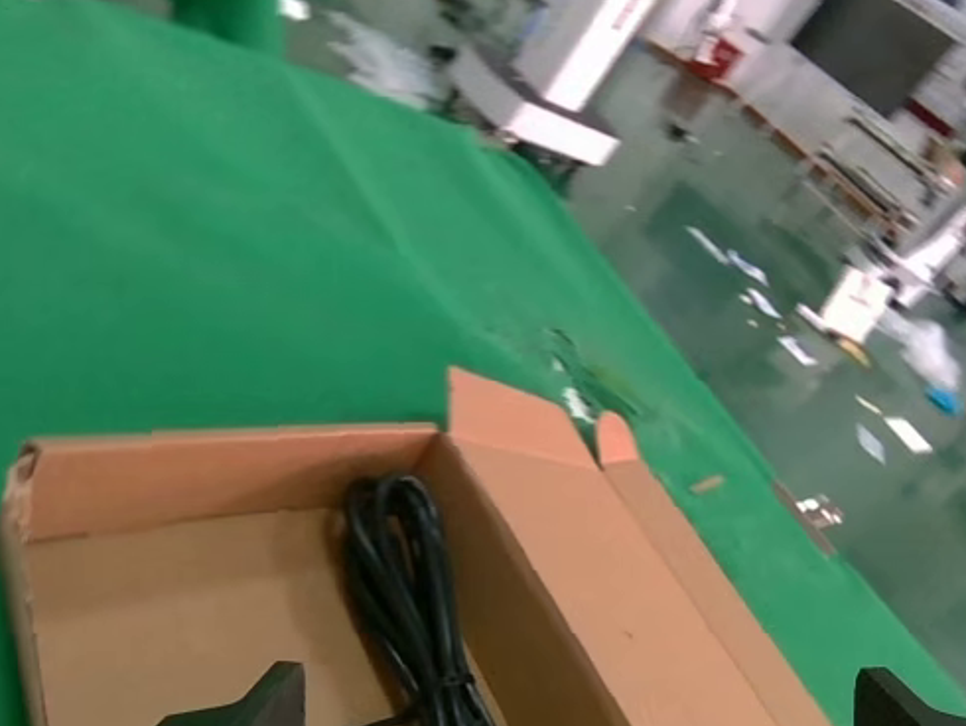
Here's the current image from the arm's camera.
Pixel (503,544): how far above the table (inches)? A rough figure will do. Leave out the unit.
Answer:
2
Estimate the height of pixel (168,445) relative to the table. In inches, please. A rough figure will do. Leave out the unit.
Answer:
2
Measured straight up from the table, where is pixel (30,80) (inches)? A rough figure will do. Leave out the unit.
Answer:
0
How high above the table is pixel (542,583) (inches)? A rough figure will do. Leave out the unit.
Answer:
2
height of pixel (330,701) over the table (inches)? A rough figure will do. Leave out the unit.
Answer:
0
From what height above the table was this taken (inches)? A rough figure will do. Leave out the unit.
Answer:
11
